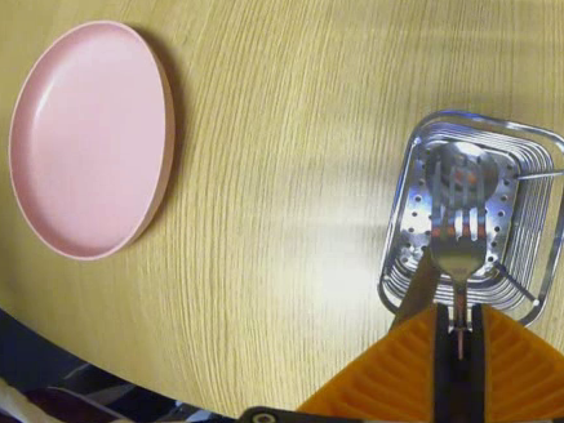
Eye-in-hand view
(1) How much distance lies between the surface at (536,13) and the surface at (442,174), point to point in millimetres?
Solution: It comes to 155 millimeters.
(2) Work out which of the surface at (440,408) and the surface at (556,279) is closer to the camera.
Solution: The surface at (440,408) sits closer.
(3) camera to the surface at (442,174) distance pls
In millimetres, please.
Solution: Looks like 240 millimeters.
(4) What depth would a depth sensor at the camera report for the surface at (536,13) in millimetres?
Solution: Approximately 225 millimeters.
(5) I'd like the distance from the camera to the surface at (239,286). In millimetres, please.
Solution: Close to 304 millimeters.
